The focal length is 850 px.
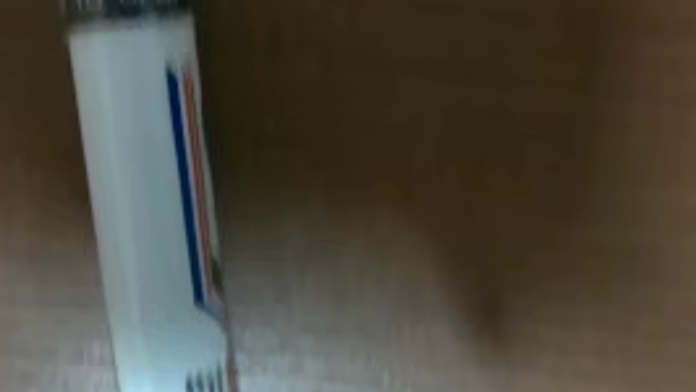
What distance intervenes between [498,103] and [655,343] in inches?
1.67

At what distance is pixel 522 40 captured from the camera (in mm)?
116

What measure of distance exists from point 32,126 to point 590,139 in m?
0.073

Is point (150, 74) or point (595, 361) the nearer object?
point (150, 74)

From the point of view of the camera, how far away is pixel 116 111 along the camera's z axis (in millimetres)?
95

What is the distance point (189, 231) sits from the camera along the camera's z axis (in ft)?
0.321

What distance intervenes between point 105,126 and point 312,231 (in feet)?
0.107

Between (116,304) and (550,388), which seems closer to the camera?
(116,304)

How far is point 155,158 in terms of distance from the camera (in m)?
0.096

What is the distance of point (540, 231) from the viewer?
0.399ft

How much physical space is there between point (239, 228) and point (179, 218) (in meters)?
0.017

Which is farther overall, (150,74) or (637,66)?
(637,66)

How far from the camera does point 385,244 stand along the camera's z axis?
0.118 m

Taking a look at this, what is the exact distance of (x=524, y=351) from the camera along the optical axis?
124 mm

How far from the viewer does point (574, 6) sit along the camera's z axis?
0.384 ft

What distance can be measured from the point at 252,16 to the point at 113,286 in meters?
0.038

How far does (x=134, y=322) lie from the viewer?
9.8 centimetres

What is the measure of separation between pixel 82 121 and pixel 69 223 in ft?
0.058

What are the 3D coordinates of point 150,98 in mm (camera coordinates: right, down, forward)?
(-22, -11, 95)

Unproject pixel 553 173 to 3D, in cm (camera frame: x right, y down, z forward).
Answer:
(2.7, -0.3, 12.0)

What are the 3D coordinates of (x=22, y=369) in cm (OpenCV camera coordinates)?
(-4.5, 2.4, 11.1)
